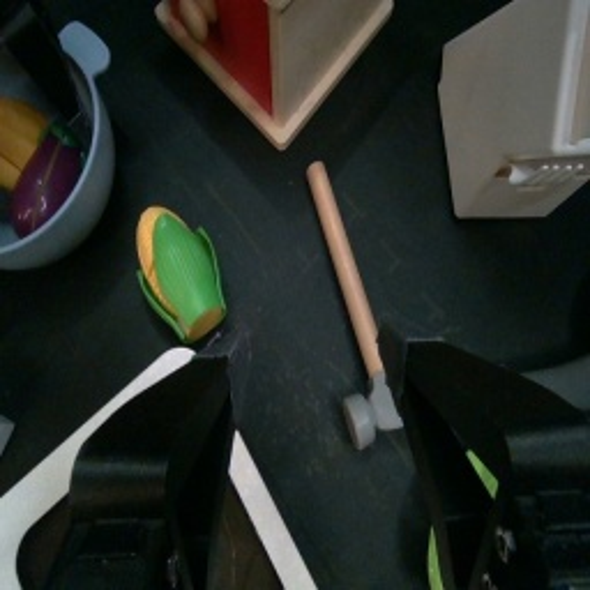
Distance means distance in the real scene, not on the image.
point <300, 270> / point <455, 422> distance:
161mm.
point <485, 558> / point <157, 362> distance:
181mm.
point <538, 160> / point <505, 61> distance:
49mm.
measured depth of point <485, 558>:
82mm.
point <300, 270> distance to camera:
243mm.
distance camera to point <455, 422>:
91mm.
